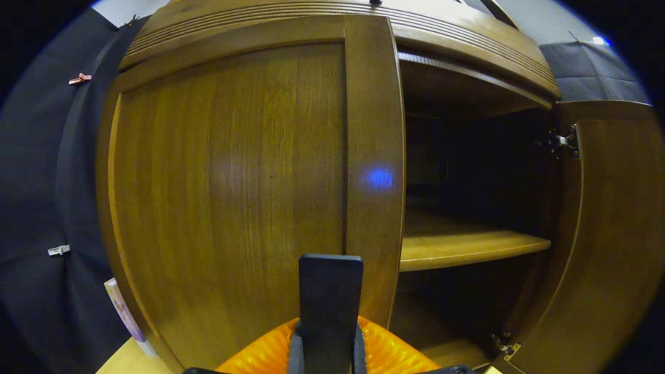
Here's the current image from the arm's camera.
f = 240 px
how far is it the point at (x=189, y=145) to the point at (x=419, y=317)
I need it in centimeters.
Around 56.6 centimeters, point to point.
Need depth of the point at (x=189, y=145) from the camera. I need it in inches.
Roughly 6.1 inches from the viewpoint.
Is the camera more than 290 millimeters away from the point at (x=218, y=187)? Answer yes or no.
No
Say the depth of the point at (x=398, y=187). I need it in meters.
It's 0.145 meters away.
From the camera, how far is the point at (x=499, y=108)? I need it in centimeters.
The point at (x=499, y=108) sits about 28.0 centimeters away.
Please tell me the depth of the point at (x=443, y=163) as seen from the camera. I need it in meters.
The point at (x=443, y=163) sits about 0.530 meters away.
